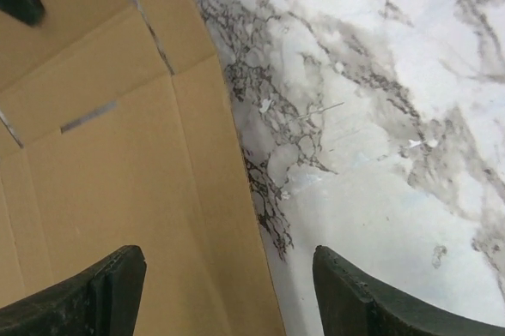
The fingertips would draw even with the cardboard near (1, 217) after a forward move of 8.0 cm.
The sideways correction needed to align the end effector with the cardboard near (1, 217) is 16.2 cm to the left.
